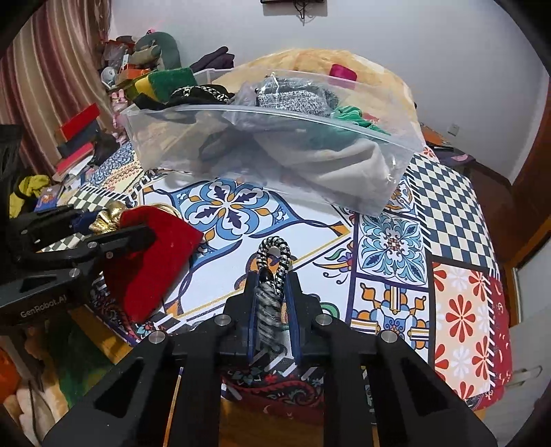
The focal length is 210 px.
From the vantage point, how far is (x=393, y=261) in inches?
5.49

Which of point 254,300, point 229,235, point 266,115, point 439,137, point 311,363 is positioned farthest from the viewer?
point 439,137

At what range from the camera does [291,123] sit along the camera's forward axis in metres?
0.12

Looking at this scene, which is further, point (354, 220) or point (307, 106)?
point (354, 220)

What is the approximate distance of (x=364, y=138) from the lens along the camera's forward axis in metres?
0.12

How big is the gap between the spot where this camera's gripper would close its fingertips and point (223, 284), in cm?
3.0

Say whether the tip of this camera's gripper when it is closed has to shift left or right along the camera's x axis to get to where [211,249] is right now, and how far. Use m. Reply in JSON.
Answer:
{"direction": "left", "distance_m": 0.042}

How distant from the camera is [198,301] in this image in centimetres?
12.3

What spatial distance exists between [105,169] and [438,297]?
1.313ft

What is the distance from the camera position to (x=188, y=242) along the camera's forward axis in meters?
0.14

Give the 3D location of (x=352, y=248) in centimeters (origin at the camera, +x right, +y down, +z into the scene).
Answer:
(6.0, 1.4, 14.6)

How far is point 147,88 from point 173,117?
0.202ft

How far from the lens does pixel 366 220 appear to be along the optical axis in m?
0.16

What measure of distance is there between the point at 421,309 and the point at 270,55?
833mm

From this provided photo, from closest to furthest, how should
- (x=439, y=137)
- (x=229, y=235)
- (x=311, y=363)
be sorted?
(x=311, y=363), (x=229, y=235), (x=439, y=137)

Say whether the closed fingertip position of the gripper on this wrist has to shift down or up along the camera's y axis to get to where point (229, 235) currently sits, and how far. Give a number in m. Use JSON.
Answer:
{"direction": "up", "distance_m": 0.031}

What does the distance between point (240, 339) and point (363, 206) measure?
0.441 ft

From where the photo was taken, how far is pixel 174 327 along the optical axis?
0.364 ft

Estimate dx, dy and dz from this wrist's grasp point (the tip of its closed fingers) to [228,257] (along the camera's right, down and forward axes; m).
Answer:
(-0.029, -0.016, 0.014)

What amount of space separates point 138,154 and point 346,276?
0.773ft

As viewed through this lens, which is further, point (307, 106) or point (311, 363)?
point (307, 106)

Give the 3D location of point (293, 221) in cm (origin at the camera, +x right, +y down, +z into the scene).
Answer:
(1.8, -0.5, 16.2)

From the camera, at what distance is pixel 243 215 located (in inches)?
6.53

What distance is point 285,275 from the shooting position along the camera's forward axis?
0.12 metres

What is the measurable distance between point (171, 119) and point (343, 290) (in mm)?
182

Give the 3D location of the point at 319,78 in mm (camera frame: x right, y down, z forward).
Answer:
(62, -186, 212)

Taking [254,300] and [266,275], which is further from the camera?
[266,275]
